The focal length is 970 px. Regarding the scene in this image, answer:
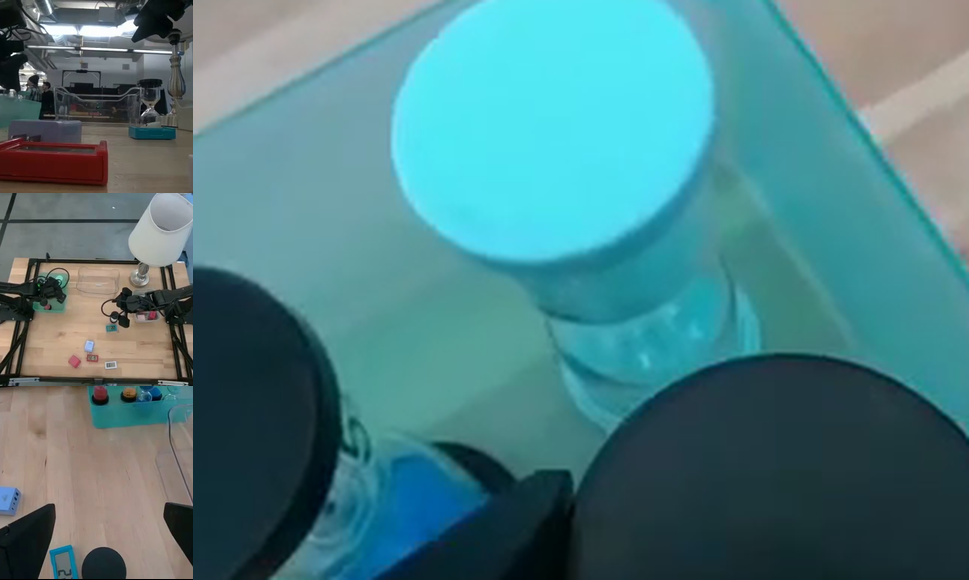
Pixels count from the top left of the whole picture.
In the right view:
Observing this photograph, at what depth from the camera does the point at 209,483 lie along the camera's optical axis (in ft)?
0.39

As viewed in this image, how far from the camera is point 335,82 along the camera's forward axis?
0.19 meters

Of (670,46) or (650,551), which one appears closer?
(650,551)

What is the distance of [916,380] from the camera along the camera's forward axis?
203mm

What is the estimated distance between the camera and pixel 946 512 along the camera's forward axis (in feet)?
0.28

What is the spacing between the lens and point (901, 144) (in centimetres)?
22.7

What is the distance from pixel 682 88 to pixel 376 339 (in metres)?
0.13

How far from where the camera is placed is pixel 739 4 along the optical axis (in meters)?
0.18

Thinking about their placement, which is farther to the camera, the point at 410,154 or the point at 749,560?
the point at 410,154

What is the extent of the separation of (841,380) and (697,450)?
0.02 meters

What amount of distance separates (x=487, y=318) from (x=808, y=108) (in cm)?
9.4

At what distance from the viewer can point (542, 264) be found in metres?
0.12

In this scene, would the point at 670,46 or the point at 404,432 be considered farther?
the point at 404,432

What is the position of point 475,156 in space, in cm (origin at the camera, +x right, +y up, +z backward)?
(-1.3, 1.7, -13.1)

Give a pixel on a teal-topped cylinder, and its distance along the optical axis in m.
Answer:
[554, 115], 0.131 m

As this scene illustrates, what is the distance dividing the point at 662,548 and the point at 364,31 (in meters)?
0.22

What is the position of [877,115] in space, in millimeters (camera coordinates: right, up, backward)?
(72, 42, -231)

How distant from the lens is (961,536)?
3.36 inches
